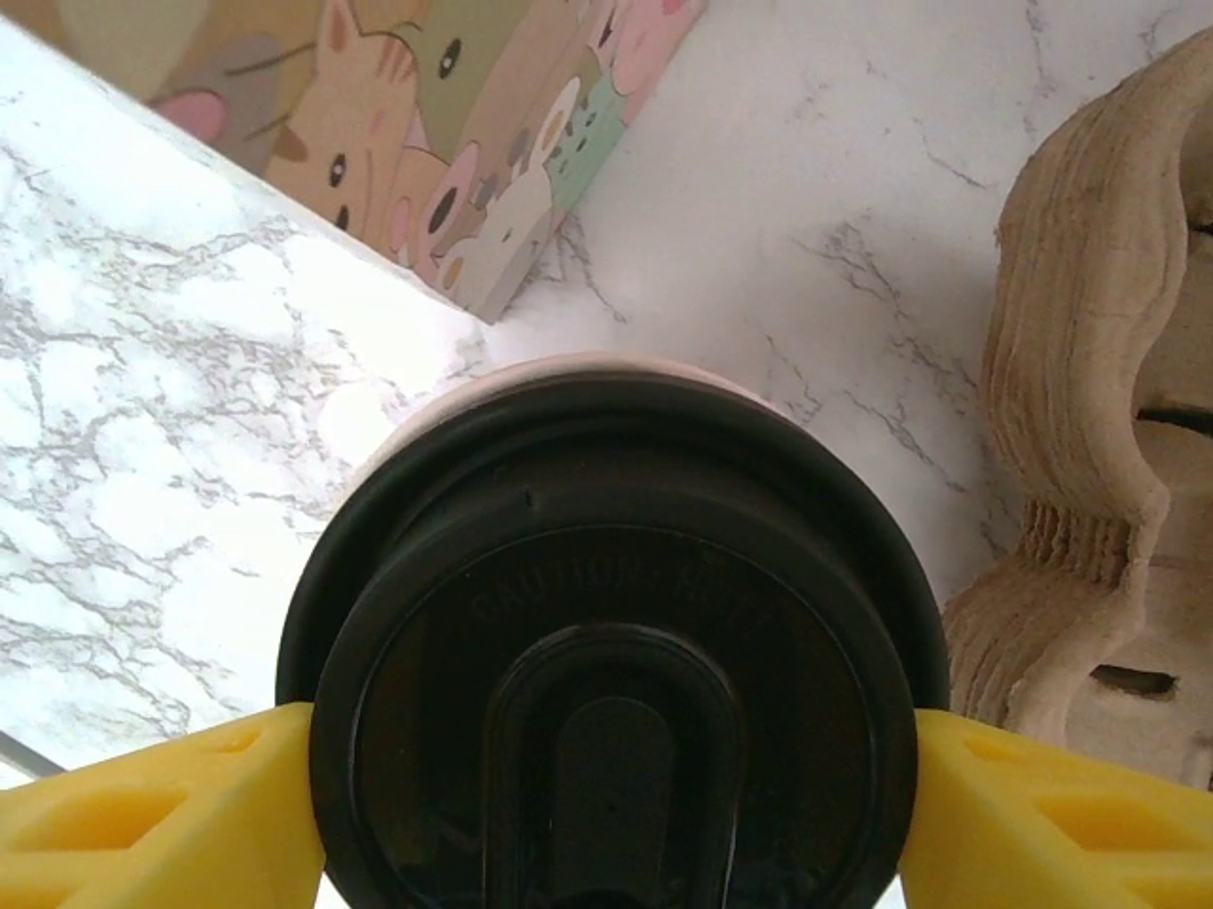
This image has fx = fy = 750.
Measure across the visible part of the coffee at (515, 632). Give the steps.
Physical span: about 8.2 cm
Edges: (285, 632), (941, 632)
Span in pixels = 941 - 285 = 656 px
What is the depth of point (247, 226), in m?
0.218
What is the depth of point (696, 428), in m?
0.090
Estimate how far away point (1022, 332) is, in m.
0.159
